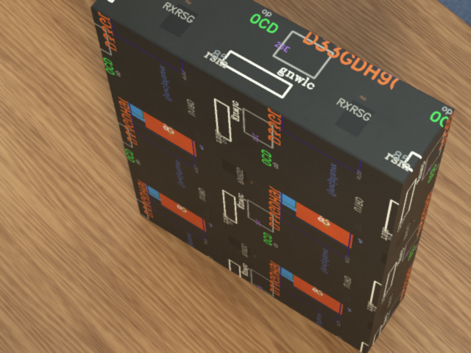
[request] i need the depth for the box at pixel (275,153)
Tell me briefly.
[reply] Looking through the camera, the box at pixel (275,153) is about 25.8 in away.
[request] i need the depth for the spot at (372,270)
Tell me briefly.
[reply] Looking through the camera, the spot at (372,270) is about 27.7 in away.
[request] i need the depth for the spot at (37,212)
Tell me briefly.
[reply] Looking through the camera, the spot at (37,212) is about 35.2 in away.
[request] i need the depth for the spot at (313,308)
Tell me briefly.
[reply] Looking through the camera, the spot at (313,308) is about 32.4 in away.
